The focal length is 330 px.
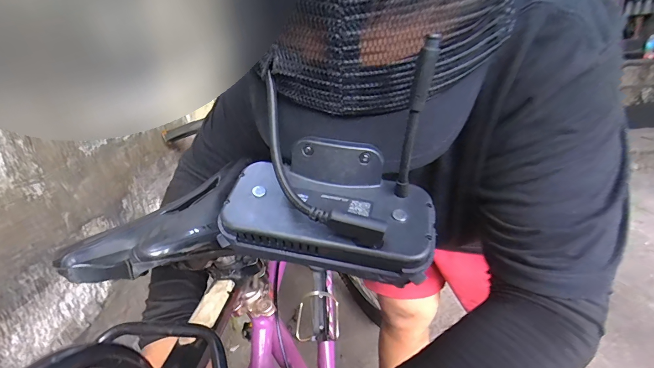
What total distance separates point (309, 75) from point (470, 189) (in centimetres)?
21.6

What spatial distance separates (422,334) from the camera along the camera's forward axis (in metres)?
0.742

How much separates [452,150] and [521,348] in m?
0.174

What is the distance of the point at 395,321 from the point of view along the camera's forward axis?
0.743m

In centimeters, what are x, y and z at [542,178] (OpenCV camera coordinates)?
(17.0, -0.4, 26.4)

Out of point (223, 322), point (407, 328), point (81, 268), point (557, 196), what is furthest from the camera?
point (407, 328)

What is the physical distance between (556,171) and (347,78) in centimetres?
20.3

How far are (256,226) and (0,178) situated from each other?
1.192 feet

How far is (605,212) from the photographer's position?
0.257 metres

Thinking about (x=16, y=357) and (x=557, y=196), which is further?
(x=16, y=357)

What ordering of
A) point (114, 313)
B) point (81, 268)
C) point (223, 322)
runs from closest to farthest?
point (81, 268), point (223, 322), point (114, 313)

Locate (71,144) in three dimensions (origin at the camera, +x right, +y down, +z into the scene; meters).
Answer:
(-0.361, -0.055, 0.467)

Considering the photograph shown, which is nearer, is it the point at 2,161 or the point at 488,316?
the point at 488,316

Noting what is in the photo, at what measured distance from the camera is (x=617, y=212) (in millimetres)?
260

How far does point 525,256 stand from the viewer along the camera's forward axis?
0.267m

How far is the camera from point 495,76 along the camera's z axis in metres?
0.264

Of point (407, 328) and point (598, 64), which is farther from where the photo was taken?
point (407, 328)

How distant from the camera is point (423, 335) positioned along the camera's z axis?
74.7 cm

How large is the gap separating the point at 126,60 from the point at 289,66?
0.624 metres

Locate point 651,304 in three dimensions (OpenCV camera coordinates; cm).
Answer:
(129.4, 48.2, 133.1)

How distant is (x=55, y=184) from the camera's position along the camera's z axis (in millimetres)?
428

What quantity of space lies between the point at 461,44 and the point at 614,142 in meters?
0.194

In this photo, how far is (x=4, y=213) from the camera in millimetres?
347
